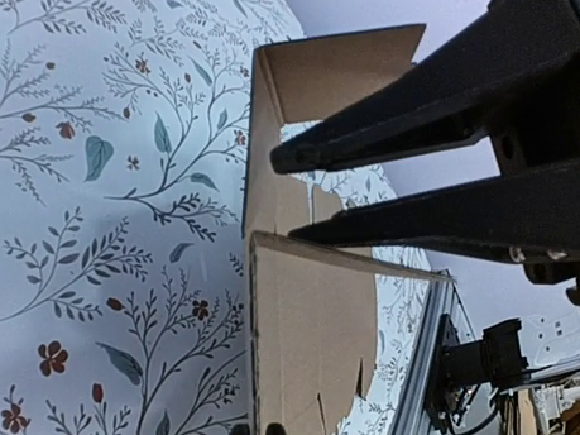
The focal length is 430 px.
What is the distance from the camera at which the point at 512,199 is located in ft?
0.26

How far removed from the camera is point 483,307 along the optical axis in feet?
2.53

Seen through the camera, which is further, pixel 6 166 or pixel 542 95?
pixel 6 166

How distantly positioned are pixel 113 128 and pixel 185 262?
0.322 ft

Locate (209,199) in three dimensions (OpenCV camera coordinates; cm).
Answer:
(-5.8, -1.3, 30.7)

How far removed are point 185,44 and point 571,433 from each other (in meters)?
4.93

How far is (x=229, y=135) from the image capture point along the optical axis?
354 millimetres

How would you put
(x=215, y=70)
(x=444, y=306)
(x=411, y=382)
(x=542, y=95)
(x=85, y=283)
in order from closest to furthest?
(x=542, y=95) < (x=85, y=283) < (x=215, y=70) < (x=411, y=382) < (x=444, y=306)

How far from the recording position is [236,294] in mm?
295

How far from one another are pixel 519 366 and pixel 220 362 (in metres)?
0.40

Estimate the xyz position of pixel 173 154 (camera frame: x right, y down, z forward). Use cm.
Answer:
(-8.1, -4.4, 29.3)

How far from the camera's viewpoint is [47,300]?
0.604 ft

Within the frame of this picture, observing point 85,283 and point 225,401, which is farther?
point 225,401

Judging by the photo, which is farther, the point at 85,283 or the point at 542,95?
the point at 85,283

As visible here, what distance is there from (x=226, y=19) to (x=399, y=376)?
438 mm

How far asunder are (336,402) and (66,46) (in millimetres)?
334

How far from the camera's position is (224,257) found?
0.980 ft

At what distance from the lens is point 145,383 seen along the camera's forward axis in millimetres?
212

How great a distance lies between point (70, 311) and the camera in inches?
7.56

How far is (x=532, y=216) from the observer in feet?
0.25

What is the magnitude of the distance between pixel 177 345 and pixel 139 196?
0.309 ft

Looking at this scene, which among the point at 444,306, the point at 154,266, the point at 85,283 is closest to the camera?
the point at 85,283

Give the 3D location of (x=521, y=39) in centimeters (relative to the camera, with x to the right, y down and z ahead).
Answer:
(4.9, -3.7, 7.7)
